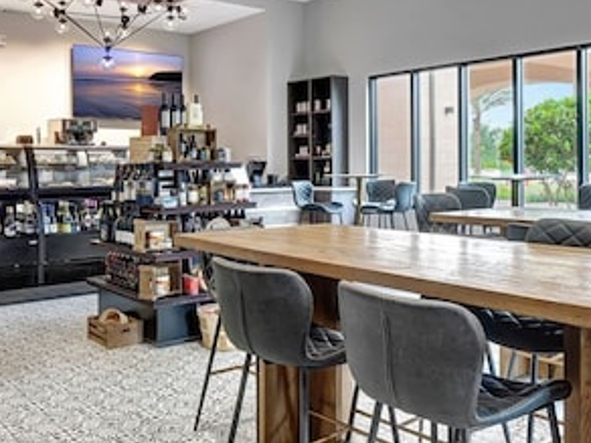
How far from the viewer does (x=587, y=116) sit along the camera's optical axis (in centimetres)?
712

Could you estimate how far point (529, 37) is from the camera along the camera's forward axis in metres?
7.32

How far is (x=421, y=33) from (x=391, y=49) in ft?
1.64

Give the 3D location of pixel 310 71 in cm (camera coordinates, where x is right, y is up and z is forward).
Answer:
(21, 225, 983)

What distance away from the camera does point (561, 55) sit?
7250 millimetres

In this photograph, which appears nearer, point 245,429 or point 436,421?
point 436,421

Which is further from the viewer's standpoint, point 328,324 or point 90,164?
point 90,164

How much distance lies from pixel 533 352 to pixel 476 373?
98 cm

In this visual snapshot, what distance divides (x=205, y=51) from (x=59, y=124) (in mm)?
2892

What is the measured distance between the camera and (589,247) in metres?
2.75

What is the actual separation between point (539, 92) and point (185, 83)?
5527mm

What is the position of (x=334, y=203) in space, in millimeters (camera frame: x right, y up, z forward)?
(457, 236, 8123)

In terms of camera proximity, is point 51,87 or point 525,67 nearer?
point 525,67

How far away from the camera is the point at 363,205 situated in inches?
302

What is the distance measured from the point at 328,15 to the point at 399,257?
307 inches

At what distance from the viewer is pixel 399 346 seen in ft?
5.48

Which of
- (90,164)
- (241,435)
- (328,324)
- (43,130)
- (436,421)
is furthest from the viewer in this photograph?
(43,130)

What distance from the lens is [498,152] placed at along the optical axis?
802 centimetres

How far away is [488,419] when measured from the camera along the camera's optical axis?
5.45 feet

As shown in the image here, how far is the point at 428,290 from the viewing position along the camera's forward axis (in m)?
1.87

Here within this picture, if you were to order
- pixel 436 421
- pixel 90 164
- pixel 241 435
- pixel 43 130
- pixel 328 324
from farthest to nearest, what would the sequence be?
1. pixel 43 130
2. pixel 90 164
3. pixel 241 435
4. pixel 328 324
5. pixel 436 421

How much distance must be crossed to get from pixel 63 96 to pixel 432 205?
6.04 m

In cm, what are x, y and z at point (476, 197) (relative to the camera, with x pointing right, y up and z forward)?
(158, 23, 602)
